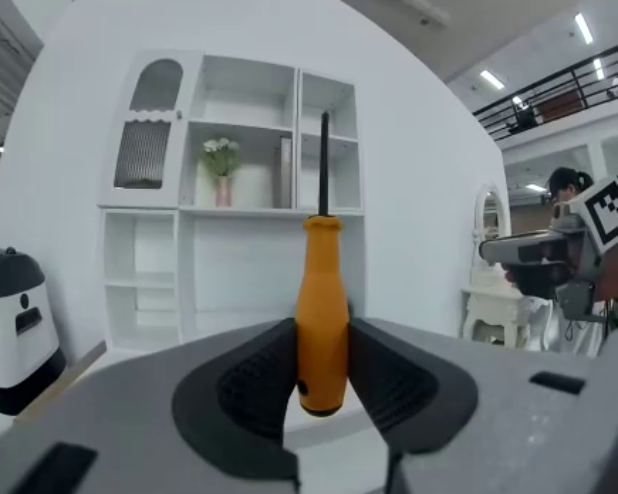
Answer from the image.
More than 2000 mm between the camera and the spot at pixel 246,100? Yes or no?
No
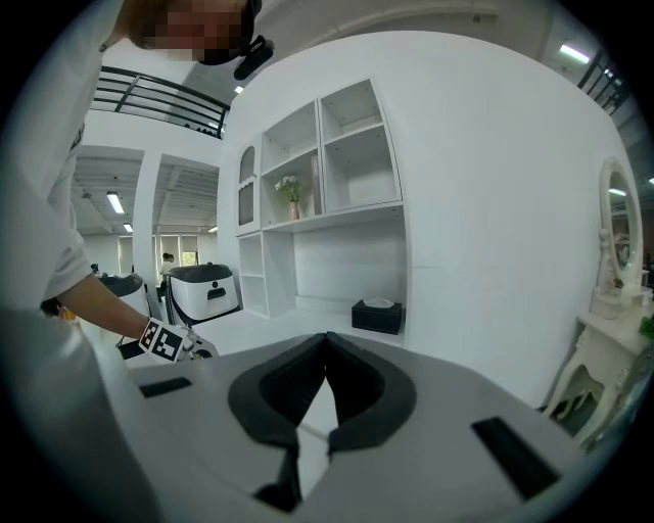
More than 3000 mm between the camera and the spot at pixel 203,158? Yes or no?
No
